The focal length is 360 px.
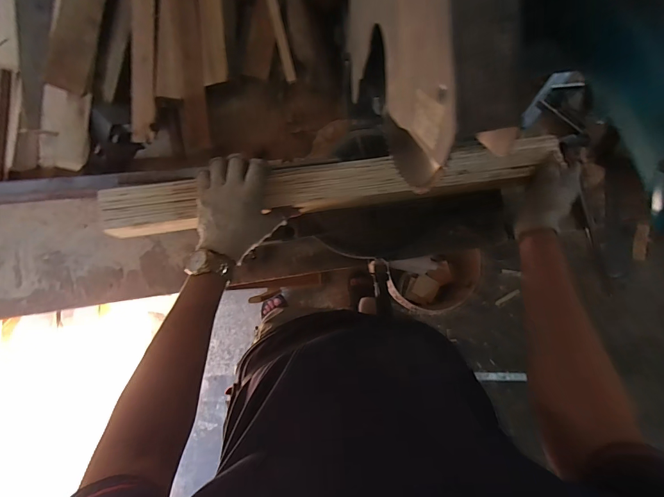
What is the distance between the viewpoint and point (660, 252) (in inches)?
50.84

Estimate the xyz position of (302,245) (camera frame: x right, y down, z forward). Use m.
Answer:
(-0.053, -0.005, 0.639)

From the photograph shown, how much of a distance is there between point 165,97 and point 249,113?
13.4 cm

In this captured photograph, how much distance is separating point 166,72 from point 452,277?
936mm

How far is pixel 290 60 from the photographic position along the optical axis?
0.594 meters

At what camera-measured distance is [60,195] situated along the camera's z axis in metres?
0.578

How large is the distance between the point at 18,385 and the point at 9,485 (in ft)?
1.273

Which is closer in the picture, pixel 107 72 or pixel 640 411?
pixel 107 72

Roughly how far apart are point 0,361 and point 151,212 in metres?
1.255

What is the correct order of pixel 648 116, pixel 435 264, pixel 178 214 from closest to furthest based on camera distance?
pixel 648 116, pixel 178 214, pixel 435 264

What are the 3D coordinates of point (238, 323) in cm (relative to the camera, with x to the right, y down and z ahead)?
(-34.3, 27.2, 132.2)

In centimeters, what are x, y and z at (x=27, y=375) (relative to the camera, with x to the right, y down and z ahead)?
(-112.6, 47.0, 134.0)

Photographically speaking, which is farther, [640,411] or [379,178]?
[640,411]

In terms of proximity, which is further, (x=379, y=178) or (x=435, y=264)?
(x=435, y=264)

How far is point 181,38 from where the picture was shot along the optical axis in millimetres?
565

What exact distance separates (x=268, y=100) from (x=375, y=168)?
0.795 feet

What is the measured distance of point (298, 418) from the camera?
0.340 meters

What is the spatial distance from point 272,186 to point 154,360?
0.876ft

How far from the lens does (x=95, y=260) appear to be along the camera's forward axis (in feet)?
2.012

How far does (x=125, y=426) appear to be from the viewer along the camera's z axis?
1.209 feet

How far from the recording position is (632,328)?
1416mm

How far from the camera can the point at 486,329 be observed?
1.374 meters

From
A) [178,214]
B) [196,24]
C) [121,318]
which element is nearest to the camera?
[178,214]
